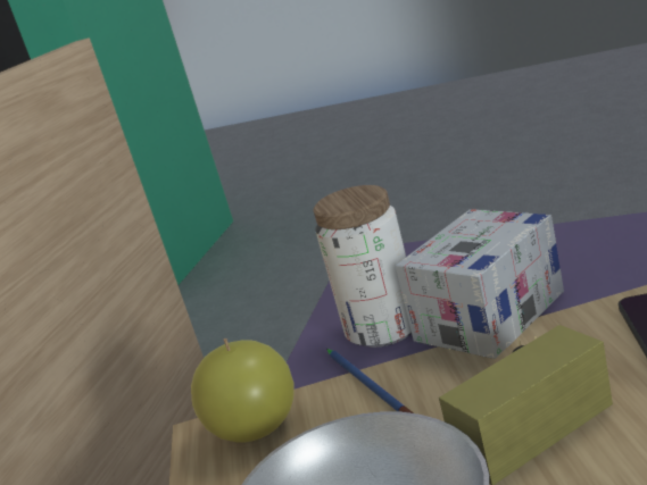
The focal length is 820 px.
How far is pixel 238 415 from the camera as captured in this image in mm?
609

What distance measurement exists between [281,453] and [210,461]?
0.105 m

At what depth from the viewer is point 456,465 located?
0.522 meters

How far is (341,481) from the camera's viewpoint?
55.7cm

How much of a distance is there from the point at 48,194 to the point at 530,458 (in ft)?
1.786

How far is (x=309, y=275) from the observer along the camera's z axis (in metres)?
2.759

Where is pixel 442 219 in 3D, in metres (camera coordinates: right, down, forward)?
(0.424, -0.081, 2.909)

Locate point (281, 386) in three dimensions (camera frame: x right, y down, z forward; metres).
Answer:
(-0.032, 0.111, 0.624)

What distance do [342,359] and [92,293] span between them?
0.321 meters

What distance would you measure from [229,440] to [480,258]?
0.247 metres

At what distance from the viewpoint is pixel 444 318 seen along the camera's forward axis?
68.5cm

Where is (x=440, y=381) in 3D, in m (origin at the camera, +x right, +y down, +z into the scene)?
(0.094, 0.111, 0.658)

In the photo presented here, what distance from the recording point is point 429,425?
0.543 metres

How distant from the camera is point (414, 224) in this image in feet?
9.636

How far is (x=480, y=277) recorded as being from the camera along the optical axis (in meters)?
0.640

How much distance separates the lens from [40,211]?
2.683 feet
